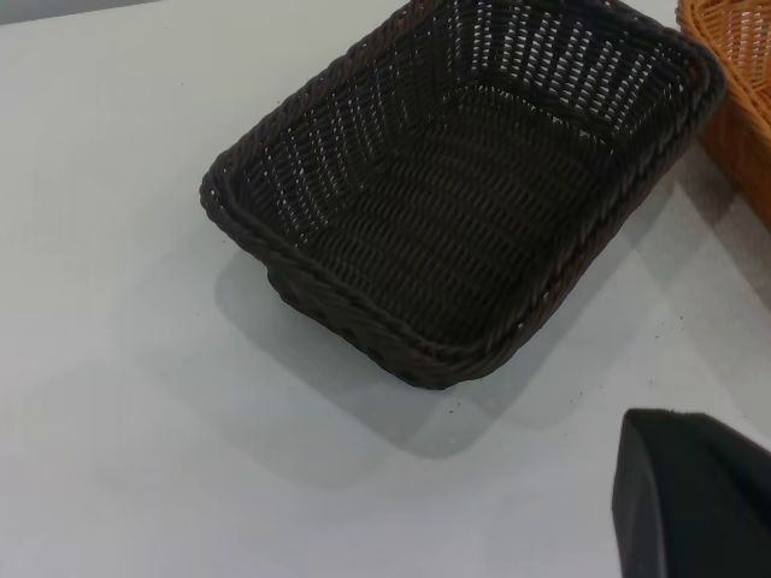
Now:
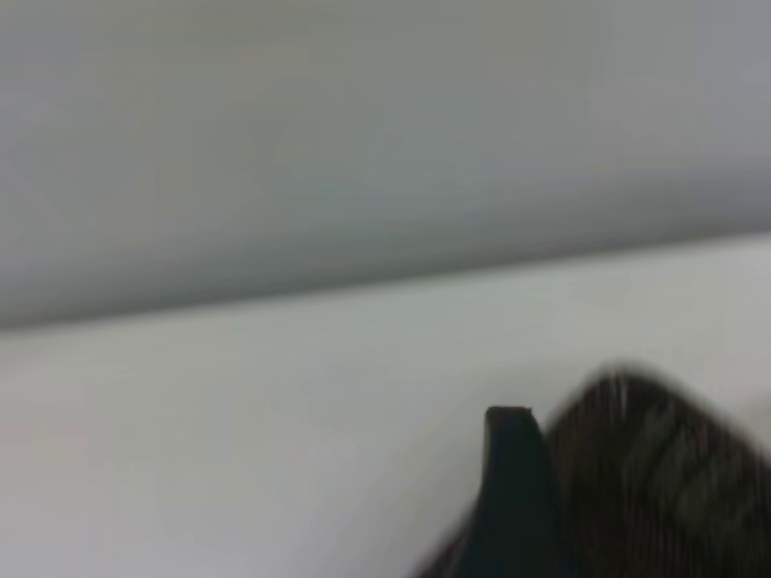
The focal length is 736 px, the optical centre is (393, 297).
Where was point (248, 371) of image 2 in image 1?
[131, 51]
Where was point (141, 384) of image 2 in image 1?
[25, 67]
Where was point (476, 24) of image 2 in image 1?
out of view
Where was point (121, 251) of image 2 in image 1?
out of view
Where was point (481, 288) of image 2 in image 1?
out of view
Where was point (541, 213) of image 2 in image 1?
out of view
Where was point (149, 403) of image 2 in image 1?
[35, 80]
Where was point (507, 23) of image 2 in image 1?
out of view
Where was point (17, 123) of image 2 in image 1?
out of view
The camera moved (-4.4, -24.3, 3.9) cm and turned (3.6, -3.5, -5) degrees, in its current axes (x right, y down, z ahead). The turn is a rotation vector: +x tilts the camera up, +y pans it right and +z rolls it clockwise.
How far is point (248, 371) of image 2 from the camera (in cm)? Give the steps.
Same point in image 1: (131, 51)
Lens distortion: small
With the camera's turn undone = (131, 51) rotated by (-3.6, 3.5, 5) degrees = (205, 86)
Parallax in y = 86 - 371 = -285 px
Pixels from centre = 86 - 297 = -211 px
Depth = (focal length * move down - pixels from centre * move ahead) / parallax = (736 * (-24.3) - (-211) * 3.9) / (-285) = (-17884.8 - (-822.9)) / (-285) = -17061.9 / (-285) = 59.9 cm
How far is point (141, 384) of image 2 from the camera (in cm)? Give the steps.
Same point in image 1: (25, 67)
Lens distortion: small
With the camera's turn undone = (25, 67) rotated by (-3.6, 3.5, 5) degrees = (104, 95)
Parallax in y = 95 - 384 = -289 px
Pixels from centre = 95 - 297 = -202 px
Depth = (focal length * move down - pixels from centre * move ahead) / parallax = (736 * (-24.3) - (-202) * 3.9) / (-289) = (-17884.8 - (-787.8)) / (-289) = -17097 / (-289) = 59.2 cm
